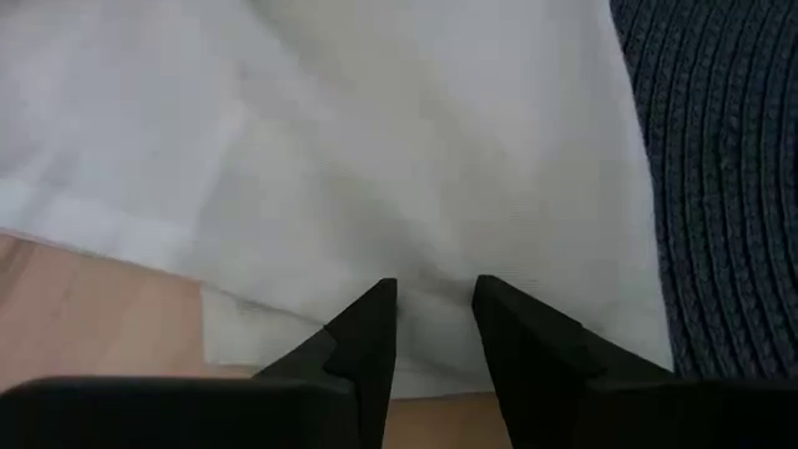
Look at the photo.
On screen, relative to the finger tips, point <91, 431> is lower.
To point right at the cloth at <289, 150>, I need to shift 4.5 centimetres to the left and 3.5 centimetres up.
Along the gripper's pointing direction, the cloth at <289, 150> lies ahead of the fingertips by 2.9 centimetres.
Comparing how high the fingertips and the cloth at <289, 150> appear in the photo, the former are lower.
